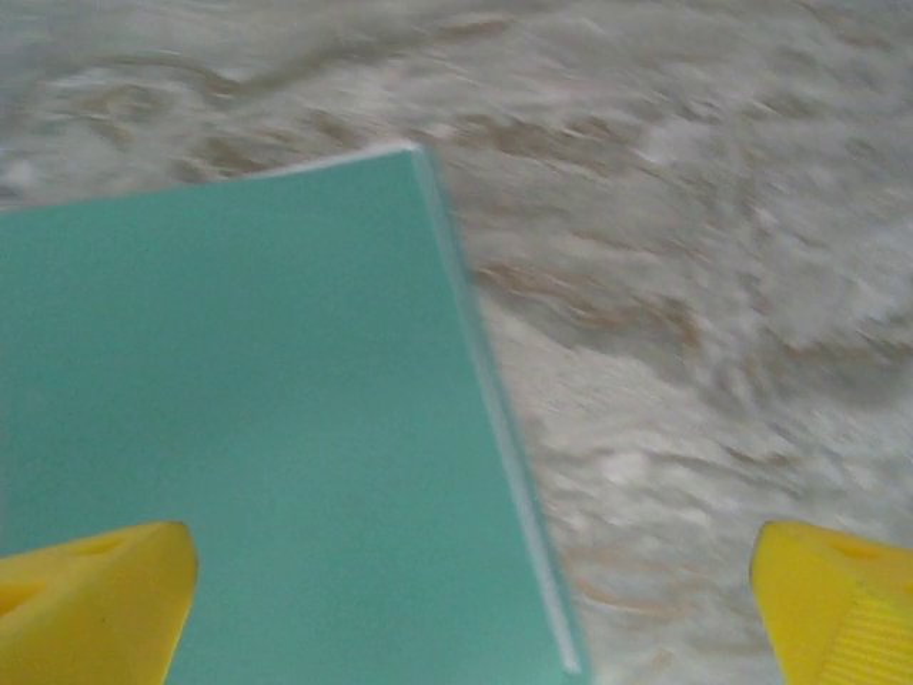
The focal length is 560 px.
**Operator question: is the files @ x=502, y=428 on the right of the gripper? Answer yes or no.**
yes

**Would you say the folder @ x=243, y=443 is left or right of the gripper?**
The folder @ x=243, y=443? left.

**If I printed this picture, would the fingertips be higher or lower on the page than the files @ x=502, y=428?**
The fingertips are lower in the picture.

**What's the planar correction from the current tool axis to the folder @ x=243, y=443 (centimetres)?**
It's 11.4 centimetres left and 9.5 centimetres down.

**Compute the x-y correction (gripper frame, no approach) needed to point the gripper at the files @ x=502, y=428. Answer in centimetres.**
The gripper should go 1.7 centimetres right and 9.2 centimetres down.

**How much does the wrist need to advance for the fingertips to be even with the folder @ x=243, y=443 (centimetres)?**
16.2 centimetres in the pointing direction.

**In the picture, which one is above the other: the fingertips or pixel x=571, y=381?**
In the picture, pixel x=571, y=381 is above the fingertips.

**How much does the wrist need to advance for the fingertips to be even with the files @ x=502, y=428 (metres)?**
Around 0.173 metres forward.

